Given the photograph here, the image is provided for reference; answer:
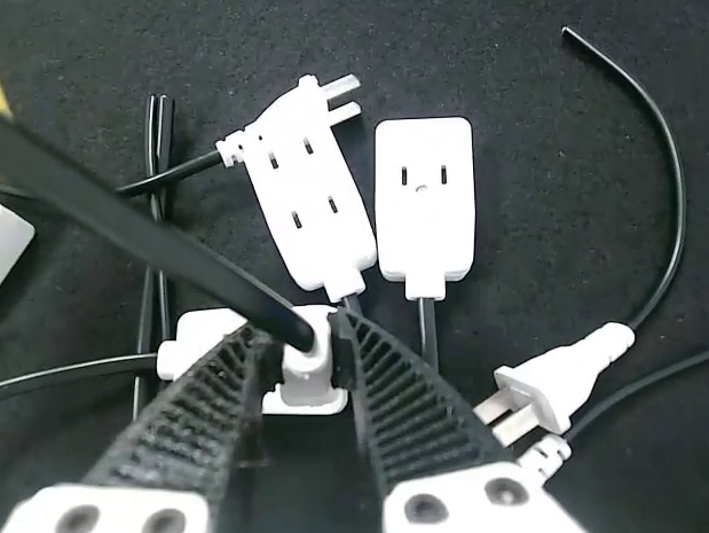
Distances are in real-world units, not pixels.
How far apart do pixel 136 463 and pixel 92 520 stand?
11 mm

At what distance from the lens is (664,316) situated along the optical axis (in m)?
0.16

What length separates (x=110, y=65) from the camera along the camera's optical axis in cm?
20.6

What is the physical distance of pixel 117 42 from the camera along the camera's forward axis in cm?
20.9

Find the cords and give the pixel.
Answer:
(678, 179)

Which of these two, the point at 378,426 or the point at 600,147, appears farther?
the point at 600,147

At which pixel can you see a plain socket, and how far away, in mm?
(424, 197), 155 mm

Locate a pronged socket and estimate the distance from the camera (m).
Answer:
[305, 202], 0.157 m

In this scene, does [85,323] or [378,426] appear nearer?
[378,426]

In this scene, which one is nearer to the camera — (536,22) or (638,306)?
(638,306)

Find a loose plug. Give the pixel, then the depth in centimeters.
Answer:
(550, 386), 13.5 centimeters

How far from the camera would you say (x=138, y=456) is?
0.277 ft

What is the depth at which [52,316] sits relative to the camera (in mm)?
174

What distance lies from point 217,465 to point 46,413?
0.364 feet

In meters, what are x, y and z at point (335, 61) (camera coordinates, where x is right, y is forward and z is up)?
(-0.007, 0.196, 0.078)

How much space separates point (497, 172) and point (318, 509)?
119 millimetres

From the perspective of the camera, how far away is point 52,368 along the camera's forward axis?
0.551 feet

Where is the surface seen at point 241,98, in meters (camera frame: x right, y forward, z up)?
(-0.043, 0.195, 0.063)

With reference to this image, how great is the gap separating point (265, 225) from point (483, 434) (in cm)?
11.0

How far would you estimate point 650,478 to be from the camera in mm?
143

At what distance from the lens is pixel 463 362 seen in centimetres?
15.7
